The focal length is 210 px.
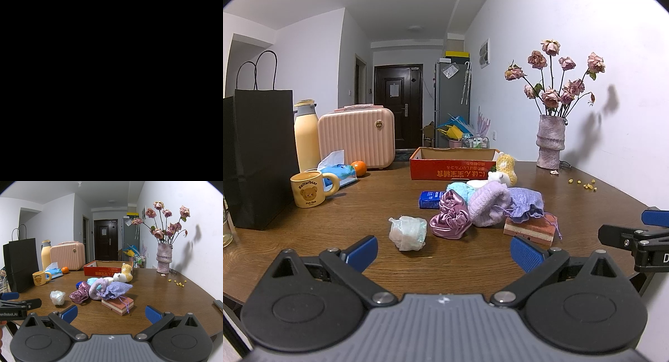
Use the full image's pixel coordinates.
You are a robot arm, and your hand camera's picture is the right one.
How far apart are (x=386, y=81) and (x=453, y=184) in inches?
193.60

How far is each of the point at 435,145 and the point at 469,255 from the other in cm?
323.3

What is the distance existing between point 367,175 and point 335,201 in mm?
234

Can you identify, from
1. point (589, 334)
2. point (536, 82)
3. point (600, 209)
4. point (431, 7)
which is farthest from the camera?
point (431, 7)

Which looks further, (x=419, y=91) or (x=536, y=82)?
(x=419, y=91)

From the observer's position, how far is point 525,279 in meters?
0.07

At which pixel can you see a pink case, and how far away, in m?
[357,137], 0.722 m

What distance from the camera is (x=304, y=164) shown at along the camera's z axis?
728 millimetres

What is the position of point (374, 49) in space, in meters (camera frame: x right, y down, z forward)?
(-1.680, -3.257, 3.968)

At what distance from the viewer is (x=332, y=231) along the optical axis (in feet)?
1.24

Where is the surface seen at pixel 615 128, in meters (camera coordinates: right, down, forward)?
(0.713, -0.241, 0.632)

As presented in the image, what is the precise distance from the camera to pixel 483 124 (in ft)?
8.35

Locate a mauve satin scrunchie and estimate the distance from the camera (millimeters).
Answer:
(451, 219), 360 millimeters

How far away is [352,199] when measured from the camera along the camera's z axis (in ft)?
1.75

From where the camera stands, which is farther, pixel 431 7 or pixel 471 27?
pixel 471 27

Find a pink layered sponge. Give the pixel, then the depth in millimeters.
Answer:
(531,230), 357 millimeters

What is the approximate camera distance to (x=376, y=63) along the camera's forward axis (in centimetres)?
423.6

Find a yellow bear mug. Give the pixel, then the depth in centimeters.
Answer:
(308, 192), 45.6 centimeters

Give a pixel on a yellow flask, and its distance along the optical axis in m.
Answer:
[306,137], 0.694 m

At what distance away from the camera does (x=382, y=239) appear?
371 mm

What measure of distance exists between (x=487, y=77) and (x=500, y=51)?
1.629ft

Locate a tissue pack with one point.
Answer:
(338,171)

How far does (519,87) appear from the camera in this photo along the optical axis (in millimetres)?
1499
